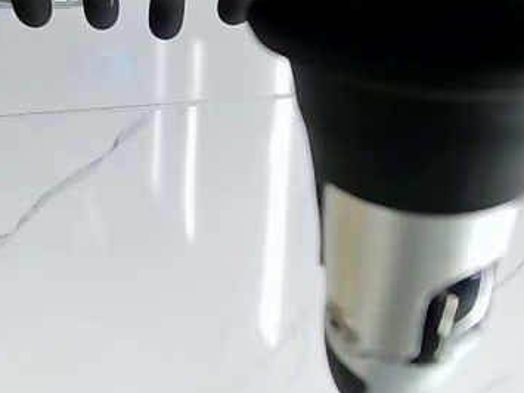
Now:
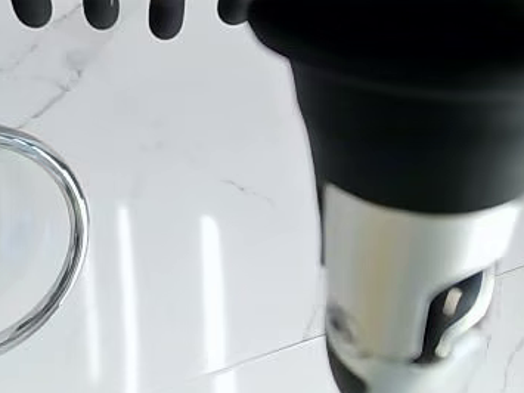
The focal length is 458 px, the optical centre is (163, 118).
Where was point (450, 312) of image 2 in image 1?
on the gripper
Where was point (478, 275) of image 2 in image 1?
on the gripper
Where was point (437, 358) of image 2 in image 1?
on the gripper
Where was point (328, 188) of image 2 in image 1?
on the gripper
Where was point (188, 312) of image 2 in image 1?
hidden
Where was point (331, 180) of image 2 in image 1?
on the gripper
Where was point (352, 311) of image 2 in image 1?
on the gripper
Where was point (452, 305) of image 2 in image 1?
on the gripper
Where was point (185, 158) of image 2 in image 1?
out of view
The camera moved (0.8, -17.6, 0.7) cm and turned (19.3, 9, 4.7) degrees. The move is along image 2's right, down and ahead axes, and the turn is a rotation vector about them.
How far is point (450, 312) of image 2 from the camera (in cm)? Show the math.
In image 1: it moves with the camera, so can't triangulate
Estimated depth ≈ 6.3 cm
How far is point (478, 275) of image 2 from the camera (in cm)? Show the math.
In image 1: it moves with the camera, so can't triangulate
Estimated depth ≈ 6.1 cm
